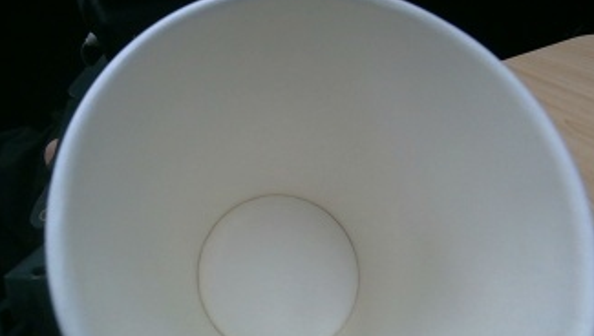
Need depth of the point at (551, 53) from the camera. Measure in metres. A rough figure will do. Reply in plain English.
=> The point at (551, 53) lies at roughly 0.52 m from the camera.
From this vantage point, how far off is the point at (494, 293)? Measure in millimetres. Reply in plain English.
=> In camera coordinates, the point at (494, 293) has a depth of 70 mm.
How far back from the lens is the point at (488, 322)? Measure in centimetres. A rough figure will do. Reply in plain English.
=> Relative to the camera, the point at (488, 322) sits at a depth of 7 cm.
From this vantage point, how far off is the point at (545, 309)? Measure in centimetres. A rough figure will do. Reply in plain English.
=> The distance from the camera to the point at (545, 309) is 6 cm.
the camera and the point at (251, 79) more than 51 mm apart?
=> Yes.
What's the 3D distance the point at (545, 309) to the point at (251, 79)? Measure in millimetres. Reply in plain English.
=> Measured point to point, the point at (545, 309) and the point at (251, 79) are 67 mm apart.
